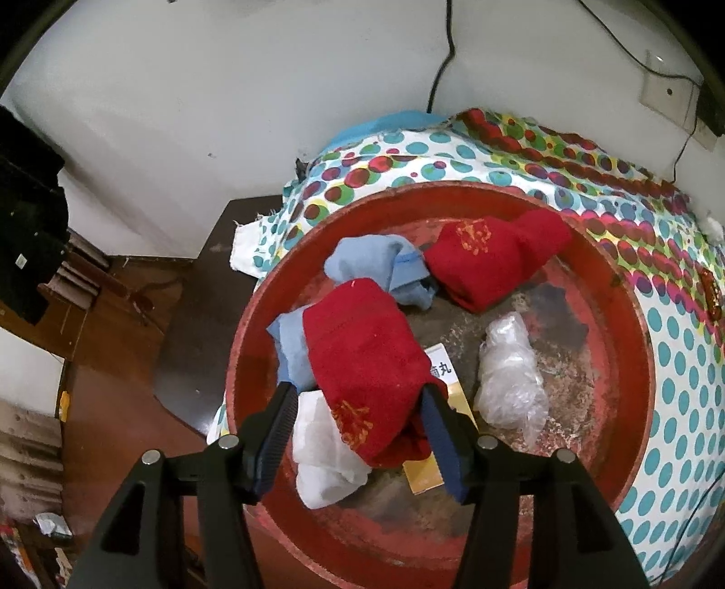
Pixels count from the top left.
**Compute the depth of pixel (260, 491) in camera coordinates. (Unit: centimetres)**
about 6.3cm

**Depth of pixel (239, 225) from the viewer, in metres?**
about 0.543m

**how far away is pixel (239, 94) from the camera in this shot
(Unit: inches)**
about 12.5in

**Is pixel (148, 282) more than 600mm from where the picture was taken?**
yes

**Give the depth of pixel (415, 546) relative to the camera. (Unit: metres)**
about 0.146m

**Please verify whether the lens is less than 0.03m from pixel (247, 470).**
no

